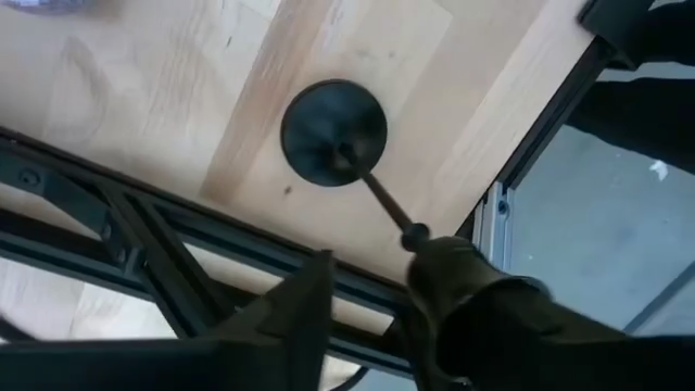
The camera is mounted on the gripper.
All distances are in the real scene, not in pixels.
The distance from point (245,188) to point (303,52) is 10 cm.
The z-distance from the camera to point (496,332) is 7 cm.
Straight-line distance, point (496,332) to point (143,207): 19 cm.
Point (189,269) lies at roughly 17 cm from the camera.
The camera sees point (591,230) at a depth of 126 cm.
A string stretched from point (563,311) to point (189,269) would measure 16 cm.
